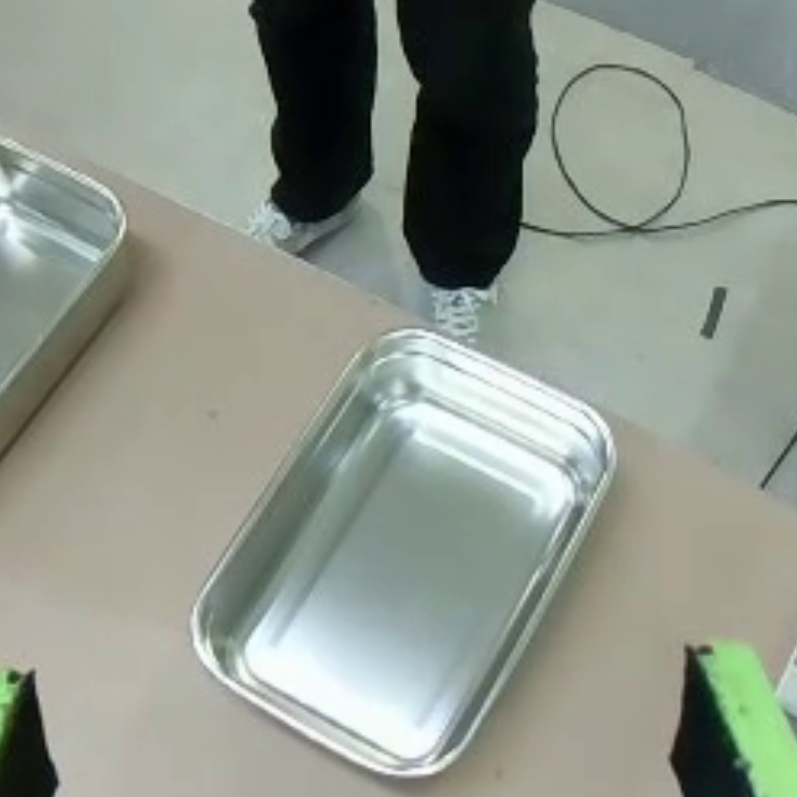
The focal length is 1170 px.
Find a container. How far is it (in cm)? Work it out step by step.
Pixel: (375, 601)
Endpoints: (299, 727), (512, 373)
Size in pixels = sqrt((512 - 299)**2 + (727 - 373)**2) = 413 px
Actual size ~ 18.8 cm
Distance = focal length * actual size / size in pixels = 1170 * 18.8 / 413 = 53.3 cm
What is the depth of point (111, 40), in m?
1.993
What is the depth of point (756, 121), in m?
1.791
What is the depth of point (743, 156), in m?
1.757
